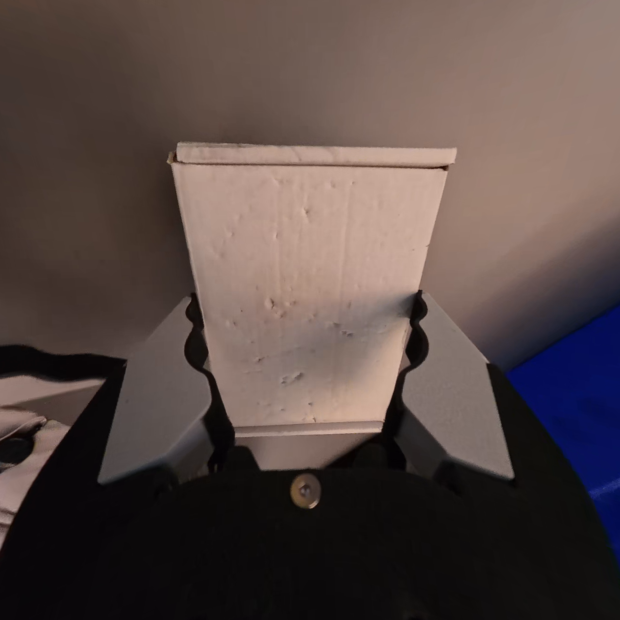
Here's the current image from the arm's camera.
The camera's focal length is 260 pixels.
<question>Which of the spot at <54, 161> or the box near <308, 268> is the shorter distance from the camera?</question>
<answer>The box near <308, 268> is the nearer one.</answer>
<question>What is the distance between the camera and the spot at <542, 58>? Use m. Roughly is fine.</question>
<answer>I'd say 0.14 m.</answer>
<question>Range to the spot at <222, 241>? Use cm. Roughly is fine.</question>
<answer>Maybe 11 cm.</answer>
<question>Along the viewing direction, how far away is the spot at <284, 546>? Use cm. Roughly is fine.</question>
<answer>4 cm or so.</answer>
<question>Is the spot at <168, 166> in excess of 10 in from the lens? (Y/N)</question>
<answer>N</answer>
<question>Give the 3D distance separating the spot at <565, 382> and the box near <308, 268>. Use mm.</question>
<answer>229 mm or so.</answer>
